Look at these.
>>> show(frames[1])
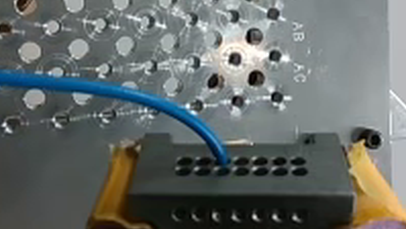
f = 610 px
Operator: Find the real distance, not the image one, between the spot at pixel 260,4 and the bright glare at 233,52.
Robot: 2.5 cm
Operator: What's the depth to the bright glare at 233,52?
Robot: Close to 28.5 cm.
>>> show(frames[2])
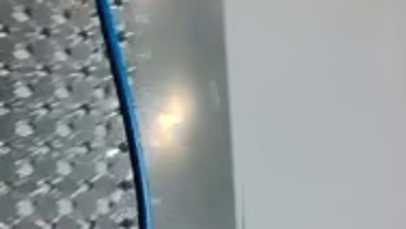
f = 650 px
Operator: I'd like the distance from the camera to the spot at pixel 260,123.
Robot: The camera is 115.3 cm from the spot at pixel 260,123.
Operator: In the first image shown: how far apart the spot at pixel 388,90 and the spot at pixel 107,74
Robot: ~14.1 cm
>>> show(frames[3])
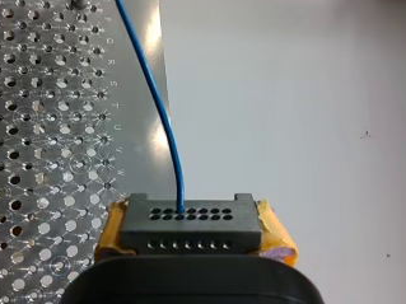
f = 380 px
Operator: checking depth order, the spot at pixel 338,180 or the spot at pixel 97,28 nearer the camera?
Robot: The spot at pixel 97,28, it seems.
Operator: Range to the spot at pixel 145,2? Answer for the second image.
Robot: About 36.1 cm from the camera.
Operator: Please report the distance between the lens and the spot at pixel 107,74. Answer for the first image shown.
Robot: Around 27.3 cm.
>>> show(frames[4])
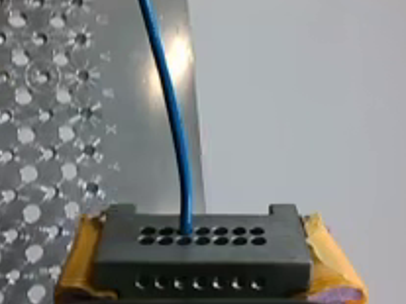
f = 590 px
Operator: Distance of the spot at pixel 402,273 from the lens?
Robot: That's 116.5 cm.
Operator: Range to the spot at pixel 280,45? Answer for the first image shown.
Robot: It's 29.0 cm away.
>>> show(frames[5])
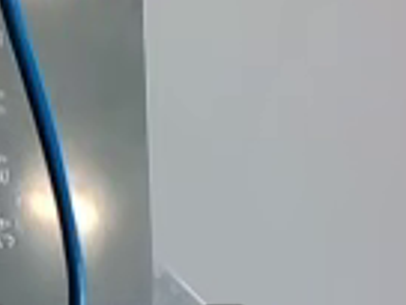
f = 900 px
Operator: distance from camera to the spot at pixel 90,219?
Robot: 28.2 cm from the camera.
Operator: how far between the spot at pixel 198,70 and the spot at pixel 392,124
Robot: My estimate is 8.5 cm.
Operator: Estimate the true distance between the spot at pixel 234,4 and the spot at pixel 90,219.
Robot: They're about 9.8 cm apart.
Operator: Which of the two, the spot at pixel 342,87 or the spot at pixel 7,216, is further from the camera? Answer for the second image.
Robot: The spot at pixel 342,87, it's more distant.
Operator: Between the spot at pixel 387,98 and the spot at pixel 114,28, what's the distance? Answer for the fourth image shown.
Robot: It comes to 97.5 cm.
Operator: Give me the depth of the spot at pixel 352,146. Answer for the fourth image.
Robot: Around 115.5 cm.
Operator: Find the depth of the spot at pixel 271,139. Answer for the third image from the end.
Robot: 120.3 cm or so.
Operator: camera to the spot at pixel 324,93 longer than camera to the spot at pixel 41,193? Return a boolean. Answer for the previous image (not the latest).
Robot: True
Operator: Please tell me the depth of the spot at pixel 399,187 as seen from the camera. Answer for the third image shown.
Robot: I'd say 134.0 cm.
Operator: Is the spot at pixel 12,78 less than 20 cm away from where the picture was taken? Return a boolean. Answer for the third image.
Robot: False
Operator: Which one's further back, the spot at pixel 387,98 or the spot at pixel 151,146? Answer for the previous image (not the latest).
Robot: That would be the spot at pixel 387,98.
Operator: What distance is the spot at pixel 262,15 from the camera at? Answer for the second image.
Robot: It's roughly 120.6 cm from the lens.
